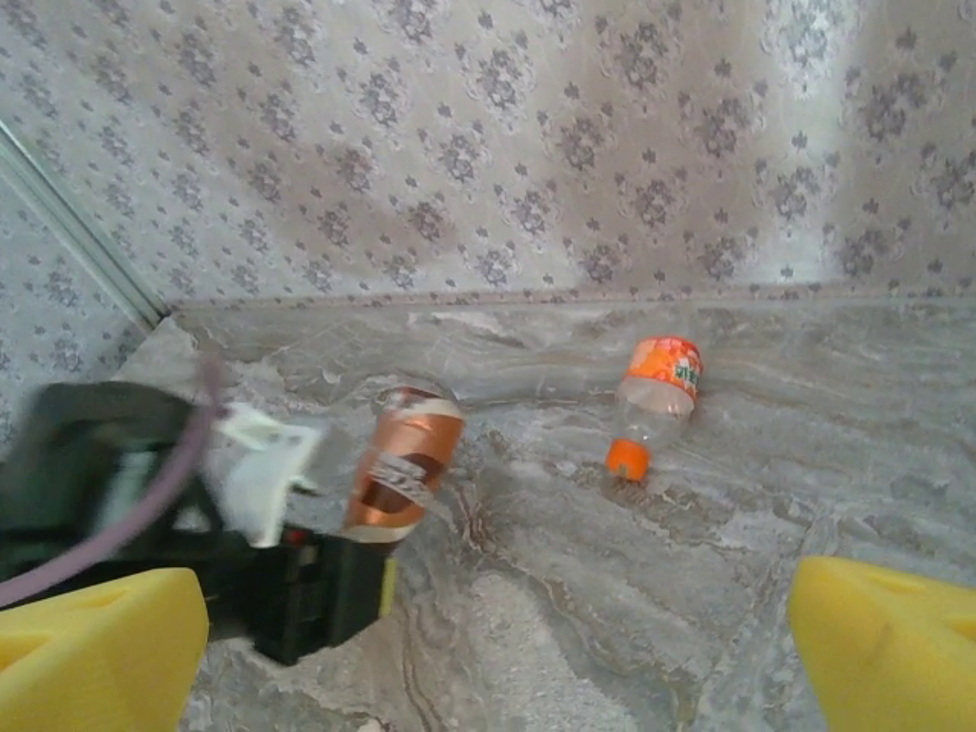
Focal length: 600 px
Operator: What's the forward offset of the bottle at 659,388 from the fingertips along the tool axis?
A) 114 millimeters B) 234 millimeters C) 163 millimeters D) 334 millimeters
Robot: D)
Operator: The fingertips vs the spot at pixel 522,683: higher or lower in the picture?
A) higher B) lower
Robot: A)
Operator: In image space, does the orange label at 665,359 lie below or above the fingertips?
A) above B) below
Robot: A)
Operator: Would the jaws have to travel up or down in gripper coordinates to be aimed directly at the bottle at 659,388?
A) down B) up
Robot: A)
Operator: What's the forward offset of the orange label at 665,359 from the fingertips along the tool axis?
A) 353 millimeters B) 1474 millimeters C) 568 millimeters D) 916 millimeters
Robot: A)
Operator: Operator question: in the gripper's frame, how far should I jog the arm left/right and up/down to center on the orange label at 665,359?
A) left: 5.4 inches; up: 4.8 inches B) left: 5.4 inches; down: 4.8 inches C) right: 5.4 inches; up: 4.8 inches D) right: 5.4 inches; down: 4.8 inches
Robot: D)
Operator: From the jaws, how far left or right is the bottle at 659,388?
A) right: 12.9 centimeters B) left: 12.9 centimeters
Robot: A)
